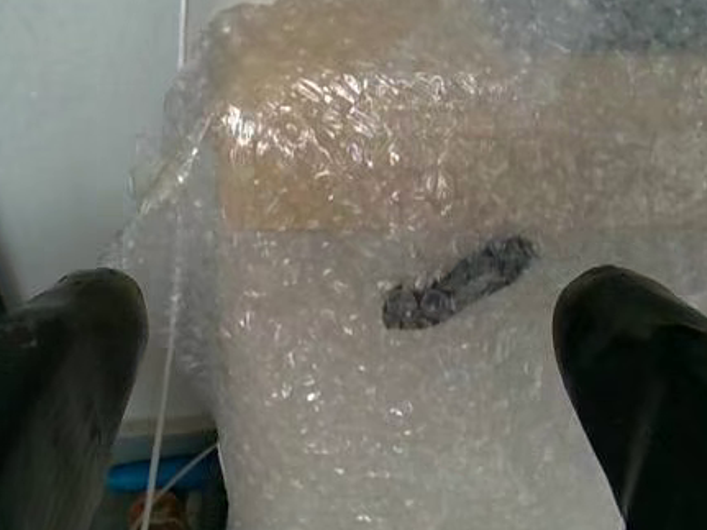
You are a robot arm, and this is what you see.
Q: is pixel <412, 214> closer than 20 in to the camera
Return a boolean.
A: True
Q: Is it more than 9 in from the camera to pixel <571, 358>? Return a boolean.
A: False
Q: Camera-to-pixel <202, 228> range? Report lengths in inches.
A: About 8.9 in
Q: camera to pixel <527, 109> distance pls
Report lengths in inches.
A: About 8.4 in
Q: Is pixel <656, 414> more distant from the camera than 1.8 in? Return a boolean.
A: True
